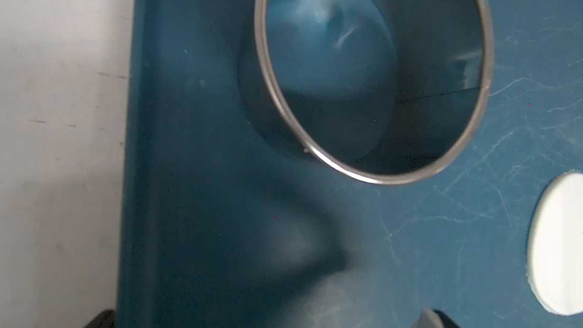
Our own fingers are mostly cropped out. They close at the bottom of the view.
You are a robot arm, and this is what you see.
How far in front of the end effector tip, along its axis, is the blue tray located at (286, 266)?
0.019m
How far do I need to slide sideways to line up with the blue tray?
0.004m to the right
